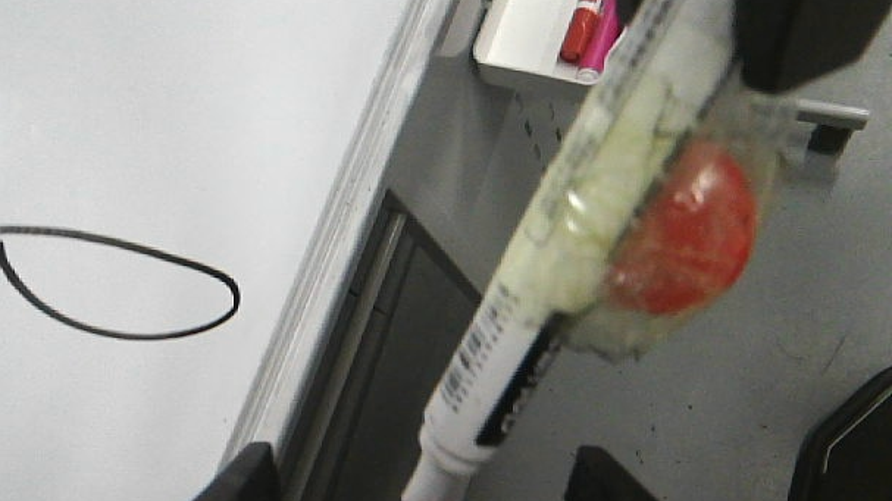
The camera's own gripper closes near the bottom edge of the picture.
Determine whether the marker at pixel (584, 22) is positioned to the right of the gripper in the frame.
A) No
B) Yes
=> B)
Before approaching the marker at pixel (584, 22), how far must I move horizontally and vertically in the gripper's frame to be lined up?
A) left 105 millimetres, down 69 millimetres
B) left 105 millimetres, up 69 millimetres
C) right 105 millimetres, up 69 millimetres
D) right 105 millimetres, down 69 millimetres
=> C)
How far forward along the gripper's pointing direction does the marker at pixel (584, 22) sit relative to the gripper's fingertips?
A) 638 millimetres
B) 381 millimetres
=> B)
